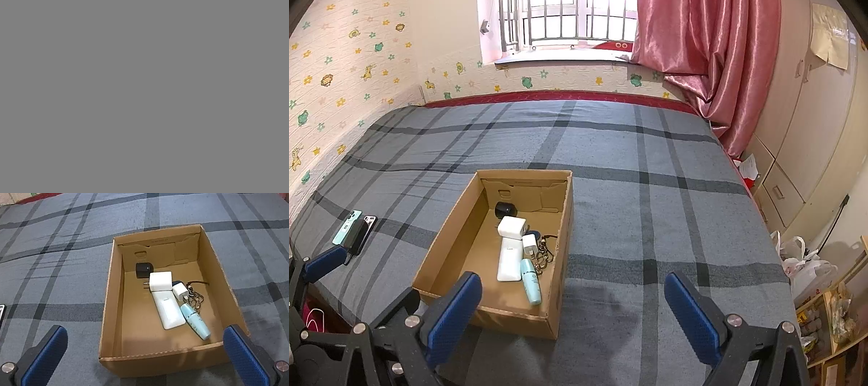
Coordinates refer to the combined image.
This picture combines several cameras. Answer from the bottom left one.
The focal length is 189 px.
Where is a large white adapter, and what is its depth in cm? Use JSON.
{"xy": [161, 280], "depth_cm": 41.7}
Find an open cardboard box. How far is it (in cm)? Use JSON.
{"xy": [116, 345], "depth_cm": 31.9}
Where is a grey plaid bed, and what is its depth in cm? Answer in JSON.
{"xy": [55, 251], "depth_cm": 65.0}
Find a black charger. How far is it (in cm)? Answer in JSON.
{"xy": [143, 269], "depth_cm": 47.0}
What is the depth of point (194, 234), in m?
0.442
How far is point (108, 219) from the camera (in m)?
0.742
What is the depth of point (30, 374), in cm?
6.3
